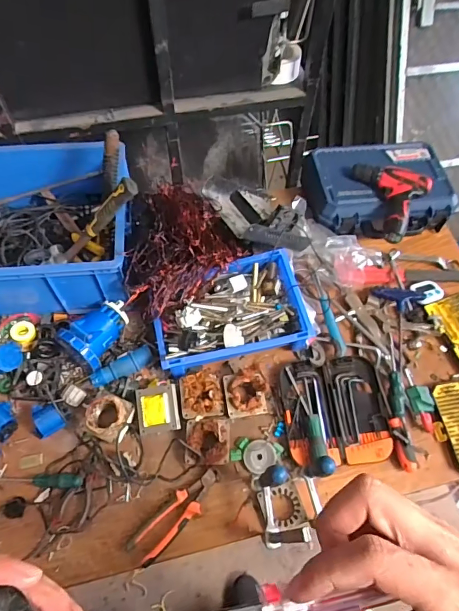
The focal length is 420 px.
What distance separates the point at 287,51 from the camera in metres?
1.089

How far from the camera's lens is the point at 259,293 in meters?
0.901

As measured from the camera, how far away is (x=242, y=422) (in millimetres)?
846

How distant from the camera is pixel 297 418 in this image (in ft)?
2.755

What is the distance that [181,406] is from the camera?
2.683 feet

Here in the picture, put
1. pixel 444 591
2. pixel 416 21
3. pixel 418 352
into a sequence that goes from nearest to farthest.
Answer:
1. pixel 444 591
2. pixel 418 352
3. pixel 416 21

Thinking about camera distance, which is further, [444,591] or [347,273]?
[347,273]

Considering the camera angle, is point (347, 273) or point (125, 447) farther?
point (347, 273)

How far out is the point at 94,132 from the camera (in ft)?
3.419

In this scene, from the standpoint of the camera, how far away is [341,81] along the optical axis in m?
1.997

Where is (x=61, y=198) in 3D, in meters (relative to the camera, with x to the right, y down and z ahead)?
(-0.404, -0.257, 1.027)

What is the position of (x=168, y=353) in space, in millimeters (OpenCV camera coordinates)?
(-119, 95, 819)

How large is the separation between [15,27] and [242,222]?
608mm

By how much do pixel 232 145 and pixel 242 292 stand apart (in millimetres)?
770

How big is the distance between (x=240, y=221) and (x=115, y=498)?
630 mm

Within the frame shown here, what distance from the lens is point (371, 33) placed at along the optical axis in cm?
171.3

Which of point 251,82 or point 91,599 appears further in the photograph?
point 91,599

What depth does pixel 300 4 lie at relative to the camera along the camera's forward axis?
109.3 centimetres

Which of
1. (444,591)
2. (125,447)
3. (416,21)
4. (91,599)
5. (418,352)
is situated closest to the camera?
(444,591)

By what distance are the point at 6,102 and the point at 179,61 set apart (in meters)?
0.406

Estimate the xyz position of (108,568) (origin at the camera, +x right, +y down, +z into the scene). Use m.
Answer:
(-0.206, 0.451, 0.711)

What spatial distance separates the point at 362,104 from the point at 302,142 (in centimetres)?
89.1

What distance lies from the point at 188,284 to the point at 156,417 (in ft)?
0.912
